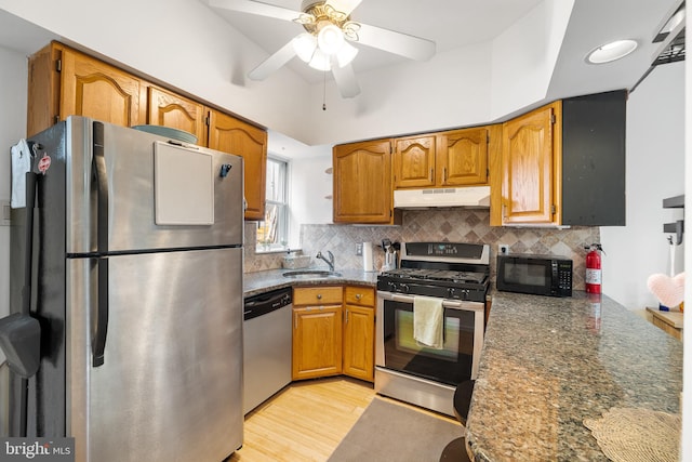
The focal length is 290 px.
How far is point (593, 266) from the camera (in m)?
2.072
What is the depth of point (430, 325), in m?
2.158
